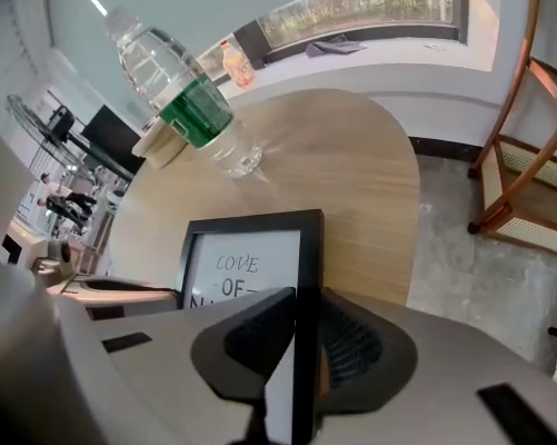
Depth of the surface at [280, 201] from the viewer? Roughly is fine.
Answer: Relative to the camera, the surface at [280, 201] sits at a depth of 17 cm.
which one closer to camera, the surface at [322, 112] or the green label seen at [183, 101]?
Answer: In this photo, of the surface at [322, 112] and the green label seen at [183, 101], the one closer to the camera is the green label seen at [183, 101].
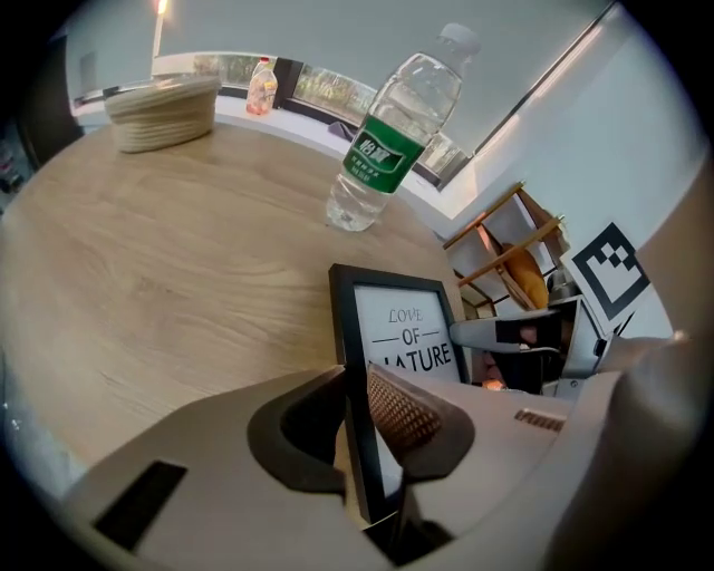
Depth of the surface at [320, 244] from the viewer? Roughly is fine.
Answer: Relative to the camera, the surface at [320, 244] sits at a depth of 17 cm.
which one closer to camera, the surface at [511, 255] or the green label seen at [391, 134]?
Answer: In this photo, of the surface at [511, 255] and the green label seen at [391, 134], the one closer to the camera is the green label seen at [391, 134].
